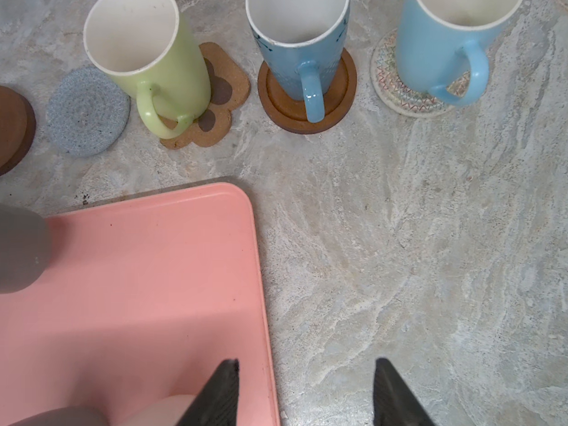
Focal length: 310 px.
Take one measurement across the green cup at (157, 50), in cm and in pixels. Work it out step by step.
Actual span: about 7.2 cm
Edges: (118, 84), (188, 26)
Apparent span = sqrt((188 - 118)^2 + (84 - 26)^2) = 91 px
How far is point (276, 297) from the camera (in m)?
0.30
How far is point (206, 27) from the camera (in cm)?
37.5
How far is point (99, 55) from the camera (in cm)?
25.9
